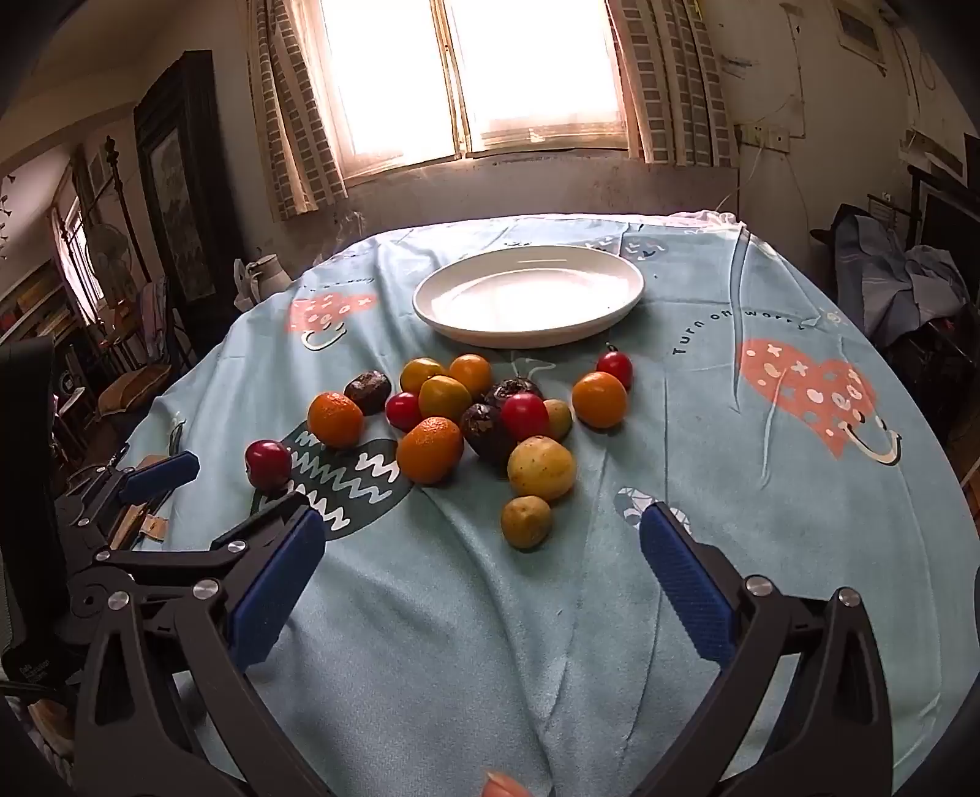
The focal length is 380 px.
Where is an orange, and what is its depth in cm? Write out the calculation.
Position in the image: (430, 449)
Edge pixels: (406, 475), (456, 425)
Size in pixels = sqrt((456 - 406)^2 + (475 - 425)^2) = 71 px
True size: about 4.4 cm
Depth = focal length * true size / size in pixels = 380 * 4.4 / 71 = 23.5 cm
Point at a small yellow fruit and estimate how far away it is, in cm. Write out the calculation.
Position in the image: (525, 518)
Edge pixels: (501, 526), (550, 518)
Size in pixels = sqrt((550 - 501)^2 + (526 - 518)^2) = 50 px
True size: about 2.6 cm
Depth = focal length * true size / size in pixels = 380 * 2.6 / 50 = 19.8 cm
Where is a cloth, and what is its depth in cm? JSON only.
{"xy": [437, 654], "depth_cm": 14.6}
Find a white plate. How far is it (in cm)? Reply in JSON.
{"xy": [522, 297], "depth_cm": 42.6}
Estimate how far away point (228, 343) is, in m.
0.45
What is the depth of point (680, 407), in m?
0.24
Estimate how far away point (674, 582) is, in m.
0.09
